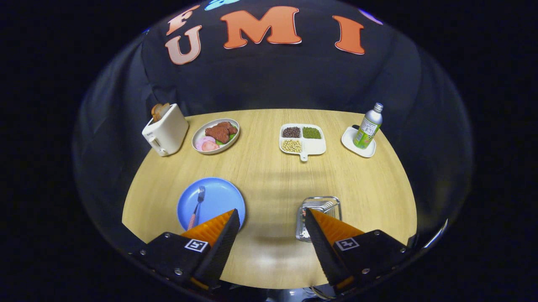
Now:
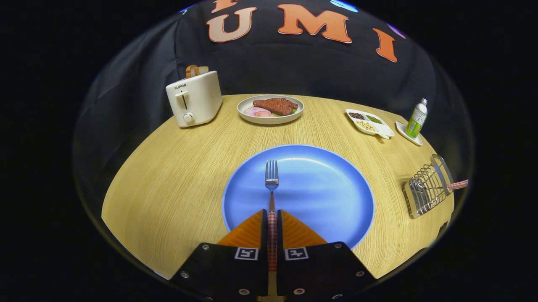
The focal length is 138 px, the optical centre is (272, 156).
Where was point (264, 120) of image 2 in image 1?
[206, 152]
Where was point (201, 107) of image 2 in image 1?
[168, 144]
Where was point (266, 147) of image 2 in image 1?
[204, 174]
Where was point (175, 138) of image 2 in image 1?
[159, 164]
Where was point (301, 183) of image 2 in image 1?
[214, 201]
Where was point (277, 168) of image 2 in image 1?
[204, 190]
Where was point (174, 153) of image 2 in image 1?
[159, 178]
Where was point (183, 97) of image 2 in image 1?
[155, 140]
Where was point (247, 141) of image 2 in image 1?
[196, 168]
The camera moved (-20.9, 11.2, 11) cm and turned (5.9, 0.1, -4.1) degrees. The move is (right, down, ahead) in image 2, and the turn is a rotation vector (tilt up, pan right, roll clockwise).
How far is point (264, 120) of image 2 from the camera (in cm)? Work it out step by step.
Match in image 1: (206, 152)
Lens distortion: too large to triangulate
Depth by eye ≈ 32.6 cm
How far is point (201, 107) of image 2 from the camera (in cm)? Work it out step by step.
Match in image 1: (168, 144)
Lens distortion: too large to triangulate
Depth by eye ≈ 31.7 cm
